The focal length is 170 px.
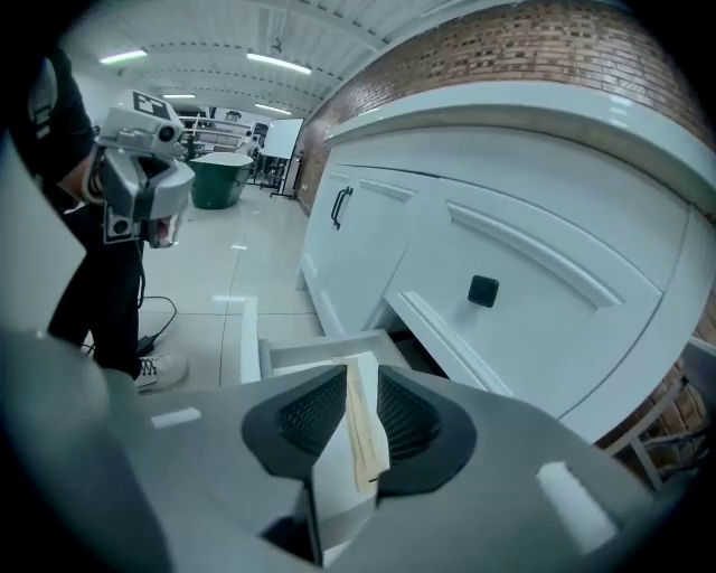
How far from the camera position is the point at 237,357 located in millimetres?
483

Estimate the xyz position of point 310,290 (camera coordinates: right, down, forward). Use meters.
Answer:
(-0.196, 0.020, 0.657)

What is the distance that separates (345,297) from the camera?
0.436 metres

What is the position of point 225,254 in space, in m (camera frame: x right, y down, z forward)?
(-0.850, -0.195, 0.902)

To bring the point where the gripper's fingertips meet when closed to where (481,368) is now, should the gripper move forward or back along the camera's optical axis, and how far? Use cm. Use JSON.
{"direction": "forward", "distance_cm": 4.6}

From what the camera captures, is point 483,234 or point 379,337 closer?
point 483,234

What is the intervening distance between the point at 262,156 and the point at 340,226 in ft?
12.776

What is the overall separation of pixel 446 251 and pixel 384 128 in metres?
0.326

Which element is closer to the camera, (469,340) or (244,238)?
(469,340)

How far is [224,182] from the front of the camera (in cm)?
130.3

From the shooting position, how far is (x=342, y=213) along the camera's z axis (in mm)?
473

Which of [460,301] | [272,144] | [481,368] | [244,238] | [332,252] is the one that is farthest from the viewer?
[272,144]

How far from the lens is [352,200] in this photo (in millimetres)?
430

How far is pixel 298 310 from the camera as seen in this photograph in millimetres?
761

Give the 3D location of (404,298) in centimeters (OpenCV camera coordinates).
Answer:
(7.1, 2.1, 26.5)

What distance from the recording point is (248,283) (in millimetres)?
787

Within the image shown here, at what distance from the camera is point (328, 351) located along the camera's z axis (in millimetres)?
286

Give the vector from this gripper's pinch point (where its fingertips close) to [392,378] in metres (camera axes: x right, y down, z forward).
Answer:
(0.025, -0.001, -0.019)

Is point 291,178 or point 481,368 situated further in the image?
point 291,178

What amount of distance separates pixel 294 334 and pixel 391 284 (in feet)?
1.704

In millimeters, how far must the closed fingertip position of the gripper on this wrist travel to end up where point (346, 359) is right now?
223

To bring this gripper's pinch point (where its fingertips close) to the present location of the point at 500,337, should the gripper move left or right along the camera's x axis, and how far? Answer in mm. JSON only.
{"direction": "right", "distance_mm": 152}

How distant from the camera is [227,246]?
3.205ft

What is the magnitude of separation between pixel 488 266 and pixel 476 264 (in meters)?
0.015

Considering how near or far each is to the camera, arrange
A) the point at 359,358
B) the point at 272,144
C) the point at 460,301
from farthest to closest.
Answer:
the point at 272,144
the point at 359,358
the point at 460,301

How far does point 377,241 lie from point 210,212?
6.433 ft

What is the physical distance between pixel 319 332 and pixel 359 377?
45.5cm
